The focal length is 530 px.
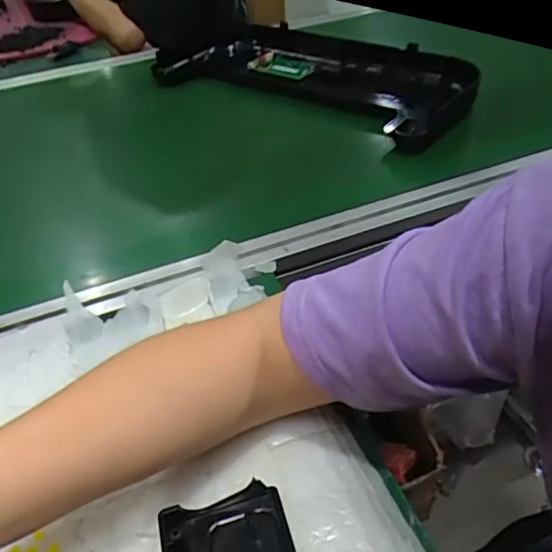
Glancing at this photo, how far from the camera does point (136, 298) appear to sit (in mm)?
457

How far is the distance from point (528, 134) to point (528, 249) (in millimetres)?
576

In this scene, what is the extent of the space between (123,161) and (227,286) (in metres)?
0.617

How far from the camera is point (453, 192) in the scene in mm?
545

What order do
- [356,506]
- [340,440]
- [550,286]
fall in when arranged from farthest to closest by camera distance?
[340,440]
[356,506]
[550,286]

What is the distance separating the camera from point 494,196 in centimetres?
25.2

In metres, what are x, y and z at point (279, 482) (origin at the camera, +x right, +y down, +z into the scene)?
(0.002, 0.127, 0.329)

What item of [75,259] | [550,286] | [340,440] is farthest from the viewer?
[75,259]

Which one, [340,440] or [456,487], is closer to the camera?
[340,440]

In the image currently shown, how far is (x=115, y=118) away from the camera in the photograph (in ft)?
3.136

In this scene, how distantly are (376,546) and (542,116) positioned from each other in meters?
0.641

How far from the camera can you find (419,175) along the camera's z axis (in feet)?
2.182

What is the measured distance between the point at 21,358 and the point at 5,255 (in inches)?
36.53

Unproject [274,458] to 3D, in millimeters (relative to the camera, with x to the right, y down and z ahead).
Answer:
(-1, 117, 342)

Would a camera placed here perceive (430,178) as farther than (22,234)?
No

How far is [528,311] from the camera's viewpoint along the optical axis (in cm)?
23.4

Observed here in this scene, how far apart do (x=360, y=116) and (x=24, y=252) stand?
864mm

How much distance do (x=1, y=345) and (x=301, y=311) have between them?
26.5 cm

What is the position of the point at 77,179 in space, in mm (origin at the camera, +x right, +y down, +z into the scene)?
(-385, -186, 1036)

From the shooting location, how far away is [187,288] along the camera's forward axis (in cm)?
46.1

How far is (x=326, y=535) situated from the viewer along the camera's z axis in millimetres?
302

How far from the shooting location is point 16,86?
2.789ft
